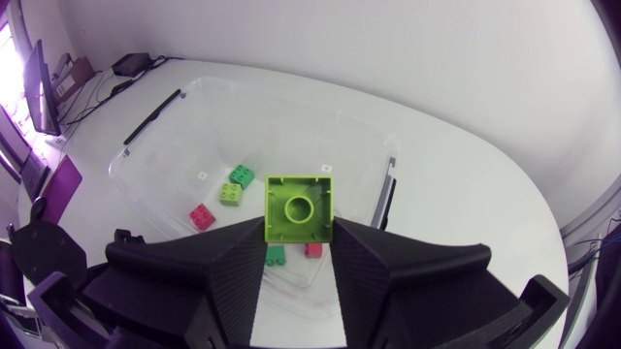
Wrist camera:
the lime green brick @ [299, 206] depth estimate (cm) = 10
distance camera to the point at [353, 123] (cm) = 22
true distance the point at [232, 162] to the lime green brick @ [299, 206] (cm) = 30
the point at [434, 238] or the point at [176, 322] farther away = point at [434, 238]
depth reading for the point at [255, 206] (cm) = 35
distance camera to the point at [479, 242] (cm) = 29
nearer to lens (the point at [232, 162] / the point at [289, 218]) = point at [289, 218]
real distance the point at [434, 238] to the point at [255, 206] (cm) = 31
